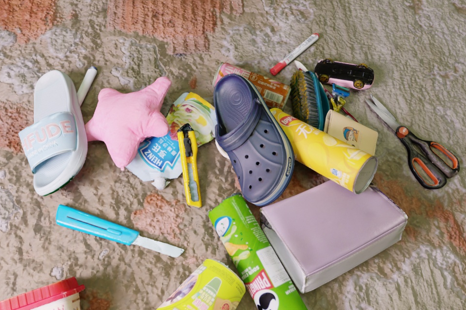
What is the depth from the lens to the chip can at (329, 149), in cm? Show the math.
Edges: (270, 110), (377, 164)
Actual size parallel to the image plane ~ 21.0 cm
Size in the image = sqrt((377 - 270)**2 + (164 - 110)**2) = 120 px
Focal length ~ 440 px
Depth = focal length * actual size / size in the image = 440 * 21.0 / 120 = 77.0 cm
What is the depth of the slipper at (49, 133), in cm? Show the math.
Edges: (38, 79), (65, 183)
Actual size parallel to the image plane ~ 18.8 cm
Size in the image = sqrt((65 - 38)**2 + (183 - 79)**2) = 107 px
Depth = focal length * actual size / size in the image = 440 * 18.8 / 107 = 77.3 cm
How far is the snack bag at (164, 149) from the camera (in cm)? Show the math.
Edges: (207, 102), (144, 181)
Actual size parallel to the image plane ~ 18.9 cm
Size in the image = sqrt((207 - 144)**2 + (181 - 102)**2) = 101 px
Depth = focal length * actual size / size in the image = 440 * 18.9 / 101 = 82.3 cm
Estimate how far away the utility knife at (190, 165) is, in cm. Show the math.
Edges: (185, 124), (196, 207)
Actual size parallel to the image plane ~ 14.8 cm
Size in the image = sqrt((196 - 185)**2 + (207 - 124)**2) = 84 px
Depth = focal length * actual size / size in the image = 440 * 14.8 / 84 = 77.5 cm
